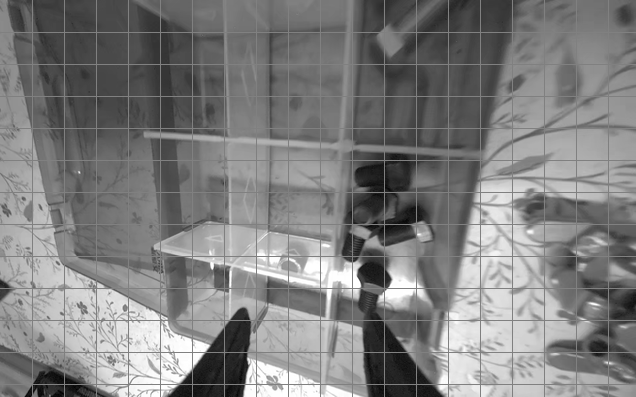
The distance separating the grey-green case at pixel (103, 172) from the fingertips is 270 millimetres.
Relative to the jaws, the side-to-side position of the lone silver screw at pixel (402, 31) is 56 millimetres right.
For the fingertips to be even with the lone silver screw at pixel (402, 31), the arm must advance 88 millimetres.
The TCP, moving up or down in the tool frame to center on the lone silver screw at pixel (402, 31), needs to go 108 millimetres up.
